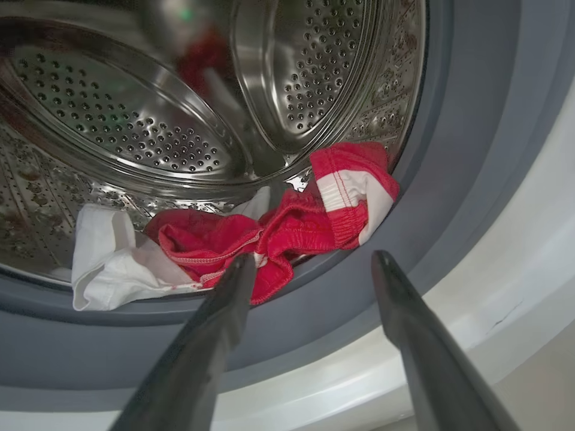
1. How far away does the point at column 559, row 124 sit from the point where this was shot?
About 113 millimeters
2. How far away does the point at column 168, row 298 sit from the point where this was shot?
About 232 millimeters
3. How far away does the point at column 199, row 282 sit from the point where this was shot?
About 233 millimeters
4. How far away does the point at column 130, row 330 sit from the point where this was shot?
About 218 millimeters
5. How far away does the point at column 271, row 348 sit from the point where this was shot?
About 185 millimeters
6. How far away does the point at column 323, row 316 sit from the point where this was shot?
About 174 millimeters
